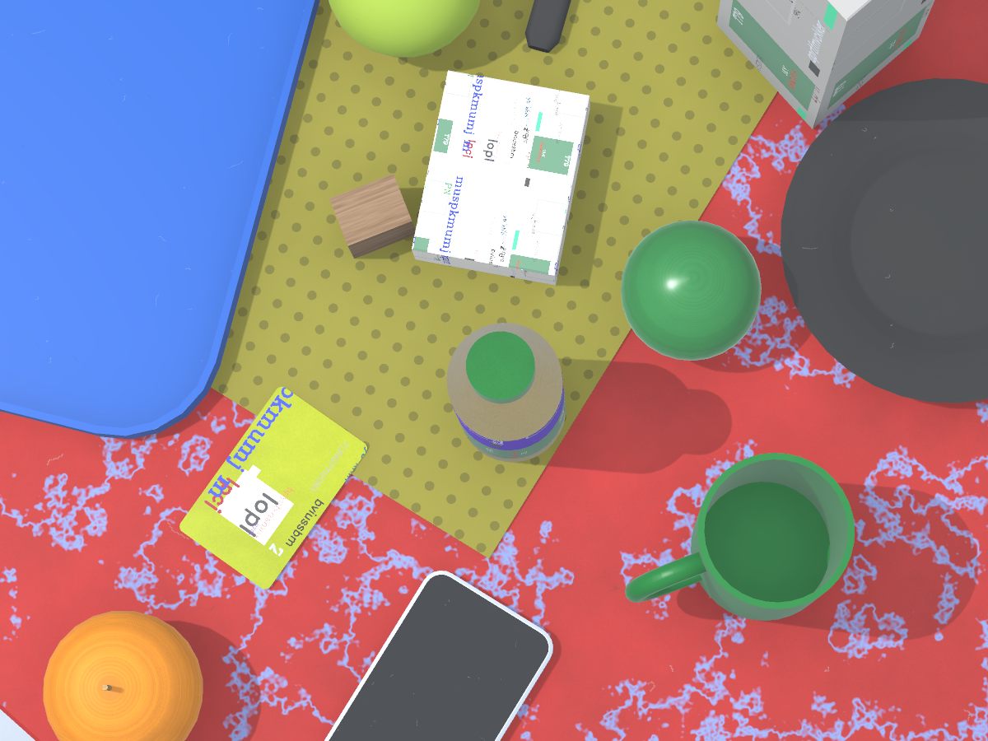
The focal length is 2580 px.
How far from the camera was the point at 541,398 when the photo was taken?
3.753 feet

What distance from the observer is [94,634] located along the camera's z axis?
1190 millimetres

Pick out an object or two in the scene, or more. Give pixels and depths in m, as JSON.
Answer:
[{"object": "box", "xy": [501, 177], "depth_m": 1.245}, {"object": "bottle", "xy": [507, 391], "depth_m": 1.115}]

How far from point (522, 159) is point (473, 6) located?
0.252 ft

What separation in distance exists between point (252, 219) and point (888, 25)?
321mm

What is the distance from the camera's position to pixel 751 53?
4.143 feet

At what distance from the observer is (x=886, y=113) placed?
49.47 inches

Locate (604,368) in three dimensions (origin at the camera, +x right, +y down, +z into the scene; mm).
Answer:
(54, -1, 1257)

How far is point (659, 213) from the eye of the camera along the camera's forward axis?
1.267 m

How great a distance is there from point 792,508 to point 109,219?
364 mm

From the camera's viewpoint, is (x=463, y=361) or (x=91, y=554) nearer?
(x=463, y=361)

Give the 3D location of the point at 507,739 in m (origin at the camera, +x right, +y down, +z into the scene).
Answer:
(0.006, 0.176, 1.234)

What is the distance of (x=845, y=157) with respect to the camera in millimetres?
1256

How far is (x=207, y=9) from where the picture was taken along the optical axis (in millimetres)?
1290

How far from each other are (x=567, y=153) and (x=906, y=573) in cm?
25.9

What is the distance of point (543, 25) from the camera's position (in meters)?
1.274

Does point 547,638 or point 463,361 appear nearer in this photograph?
point 463,361
